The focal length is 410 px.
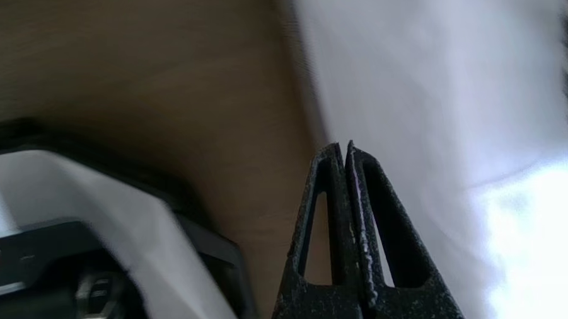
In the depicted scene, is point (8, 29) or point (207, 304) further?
point (8, 29)

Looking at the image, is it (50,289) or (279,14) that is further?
(279,14)

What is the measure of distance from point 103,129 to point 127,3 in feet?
0.732

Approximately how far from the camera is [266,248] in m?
0.808

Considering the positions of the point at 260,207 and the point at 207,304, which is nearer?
the point at 207,304

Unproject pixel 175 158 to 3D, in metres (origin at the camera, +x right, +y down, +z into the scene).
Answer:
(-0.203, -0.002, 0.773)

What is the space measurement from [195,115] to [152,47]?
0.137 metres

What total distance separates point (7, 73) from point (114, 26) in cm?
19.4

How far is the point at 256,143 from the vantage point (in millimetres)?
778

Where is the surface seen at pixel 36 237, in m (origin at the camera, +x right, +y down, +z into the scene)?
(-0.312, 0.099, 0.521)

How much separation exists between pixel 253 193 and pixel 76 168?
0.361 metres

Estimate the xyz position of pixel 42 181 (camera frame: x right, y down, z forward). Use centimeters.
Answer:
(-28.4, 2.6, 48.8)

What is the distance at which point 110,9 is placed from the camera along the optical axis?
68.7cm

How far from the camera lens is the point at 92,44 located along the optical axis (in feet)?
2.294

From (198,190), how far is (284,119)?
214 millimetres

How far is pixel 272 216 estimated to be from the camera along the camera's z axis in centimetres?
79.9

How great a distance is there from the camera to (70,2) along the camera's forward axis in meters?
0.676

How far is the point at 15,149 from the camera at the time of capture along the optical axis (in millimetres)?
480

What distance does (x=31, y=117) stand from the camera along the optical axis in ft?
2.357

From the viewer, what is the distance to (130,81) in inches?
28.57

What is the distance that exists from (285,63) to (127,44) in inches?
10.76
